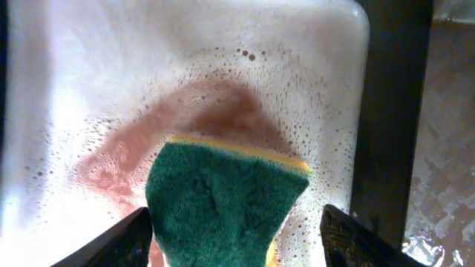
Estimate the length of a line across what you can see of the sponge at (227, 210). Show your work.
Physical size: about 5.9 cm
Edge pixels: (145, 193), (281, 222)
Apparent size = sqrt((281 - 145)^2 + (222 - 193)^2) = 139 px
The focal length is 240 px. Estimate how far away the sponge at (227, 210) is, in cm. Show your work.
Depth = focal length * physical size / apparent size = 240 * 5.9 / 139 = 10.2 cm
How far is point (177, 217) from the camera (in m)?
0.098
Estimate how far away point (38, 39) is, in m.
0.120
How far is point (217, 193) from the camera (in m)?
0.099
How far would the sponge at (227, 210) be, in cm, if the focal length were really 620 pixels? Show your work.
Depth = focal length * physical size / apparent size = 620 * 5.9 / 139 = 26.3 cm
